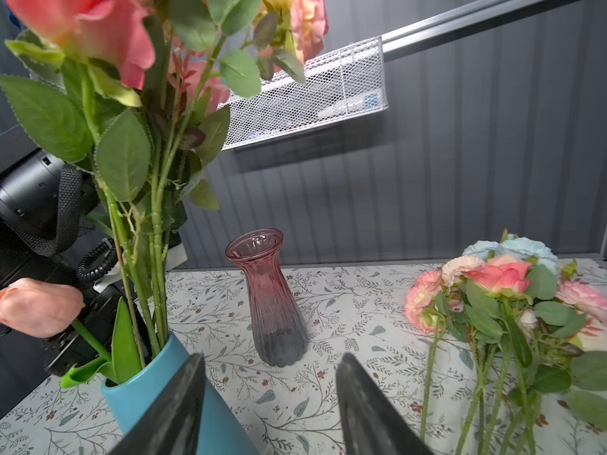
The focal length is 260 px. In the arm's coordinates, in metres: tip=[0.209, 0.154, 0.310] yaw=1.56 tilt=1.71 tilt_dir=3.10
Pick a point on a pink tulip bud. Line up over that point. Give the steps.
Pink tulip bud: at (38, 307)
Going straight down, the gripper lands: below the picture
Gap right in the picture ≈ -0.169 m
Gap up in the picture ≈ 0.082 m
Picture right, in the arm's axes = (cos(yaw), sin(yaw)) = (cos(1.56), sin(1.56)) = (0.011, 1.000)
Picture up, in the arm's axes = (-sin(yaw), cos(yaw)) = (-1.000, 0.011)
Move = gap right × picture right + gap up × picture up = -0.169 × (0.011, 1.000) + 0.082 × (-1.000, 0.011) = (-0.084, -0.168) m
Target = tip + move = (0.209, 0.154) + (-0.084, -0.168) = (0.125, -0.014) m
Length of the move = √((-0.084)² + (-0.168)²) = 0.188 m
Lined up before the move (within 0.02 m)? 0.188 ≥ 0.02, so no
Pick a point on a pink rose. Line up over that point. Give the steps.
Pink rose: at (99, 29)
Going straight down, the gripper lands: below the picture
Gap right in the picture ≈ -0.048 m
Gap up in the picture ≈ 0.070 m
Picture right, in the arm's axes = (cos(yaw), sin(yaw)) = (cos(1.56), sin(1.56)) = (0.011, 1.000)
Picture up, in the arm's axes = (-sin(yaw), cos(yaw)) = (-1.000, 0.011)
Move = gap right × picture right + gap up × picture up = -0.048 × (0.011, 1.000) + 0.070 × (-1.000, 0.011) = (-0.071, -0.047) m
Target = tip + move = (0.209, 0.154) + (-0.071, -0.047) = (0.138, 0.107) m
Length of the move = √((-0.071)² + (-0.047)²) = 0.085 m
Lined up before the move (within 0.02 m)? 0.085 ≥ 0.02, so no
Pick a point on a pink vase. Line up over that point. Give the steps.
Pink vase: at (286, 338)
Going straight down, the gripper lands: below the picture
Gap right in the picture ≈ -0.032 m
Gap up in the picture ≈ 0.279 m
Picture right, in the arm's axes = (cos(yaw), sin(yaw)) = (cos(1.56), sin(1.56)) = (0.011, 1.000)
Picture up, in the arm's axes = (-sin(yaw), cos(yaw)) = (-1.000, 0.011)
Move = gap right × picture right + gap up × picture up = -0.032 × (0.011, 1.000) + 0.279 × (-1.000, 0.011) = (-0.279, -0.029) m
Target = tip + move = (0.209, 0.154) + (-0.279, -0.029) = (-0.070, 0.125) m
Length of the move = √((-0.279)² + (-0.029)²) = 0.281 m
Lined up before the move (within 0.02 m)? 0.281 ≥ 0.02, so no
